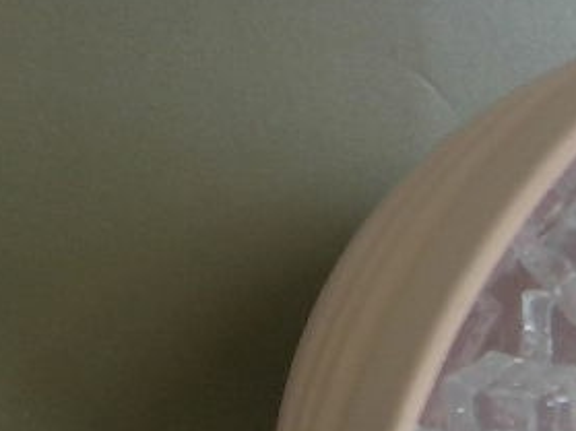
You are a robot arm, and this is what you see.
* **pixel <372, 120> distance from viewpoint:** 23.8 centimetres
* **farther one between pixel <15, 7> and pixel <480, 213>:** pixel <15, 7>
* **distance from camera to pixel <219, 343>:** 22.1 centimetres
